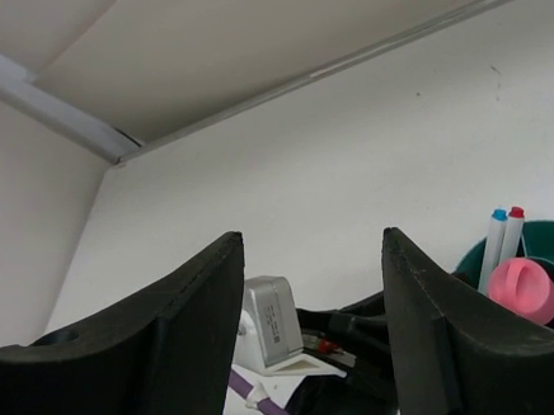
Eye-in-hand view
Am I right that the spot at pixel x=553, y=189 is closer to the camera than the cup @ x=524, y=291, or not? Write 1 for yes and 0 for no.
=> 0
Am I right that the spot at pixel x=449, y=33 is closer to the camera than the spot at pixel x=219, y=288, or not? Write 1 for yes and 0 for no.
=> 0
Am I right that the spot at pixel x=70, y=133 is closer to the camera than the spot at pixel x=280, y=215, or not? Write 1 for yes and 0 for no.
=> 0
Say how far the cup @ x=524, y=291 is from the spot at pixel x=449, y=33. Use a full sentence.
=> The distance of the cup @ x=524, y=291 from the spot at pixel x=449, y=33 is about 50.2 centimeters.
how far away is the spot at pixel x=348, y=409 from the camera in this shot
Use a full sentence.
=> From the look of it, the spot at pixel x=348, y=409 is 28.1 centimeters from the camera.
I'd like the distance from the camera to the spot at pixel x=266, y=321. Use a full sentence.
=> Relative to the camera, the spot at pixel x=266, y=321 sits at a depth of 25.9 centimeters.
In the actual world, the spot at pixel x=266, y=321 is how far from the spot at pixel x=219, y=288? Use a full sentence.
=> The direct distance between the spot at pixel x=266, y=321 and the spot at pixel x=219, y=288 works out to 14.6 centimeters.
